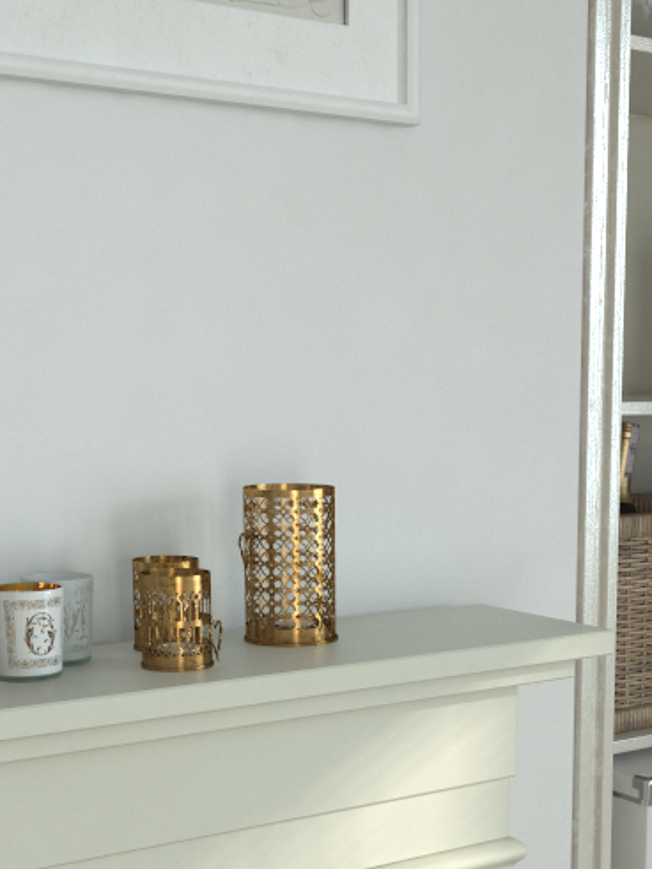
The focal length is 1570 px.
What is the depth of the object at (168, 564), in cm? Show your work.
Opposite edges: (197, 557), (134, 645)
Real size ≈ 9.5 cm
Size in the image = √((197 - 134)² + (645 - 557)²) = 108 px
Distance from the camera = focal length · real size / size in the image = 1570 · 9.5 / 108 = 138.1 cm
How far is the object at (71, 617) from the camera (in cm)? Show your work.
Opposite edges: (64, 572), (65, 664)
Real size ≈ 7.7 cm
Size in the image = √((65 - 64)² + (664 - 572)²) = 92 px
Distance from the camera = focal length · real size / size in the image = 1570 · 7.7 / 92 = 131.4 cm
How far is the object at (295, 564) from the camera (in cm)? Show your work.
Opposite edges: (286, 482), (290, 646)
Real size ≈ 14.8 cm
Size in the image = √((290 - 286)² + (646 - 482)²) = 164 px
Distance from the camera = focal length · real size / size in the image = 1570 · 14.8 / 164 = 141.7 cm
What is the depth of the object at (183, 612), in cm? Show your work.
Opposite edges: (178, 567), (178, 671)
Real size ≈ 8.6 cm
Size in the image = 671 - 567 = 104 px
Distance from the camera = focal length · real size / size in the image = 1570 · 8.6 / 104 = 129.8 cm
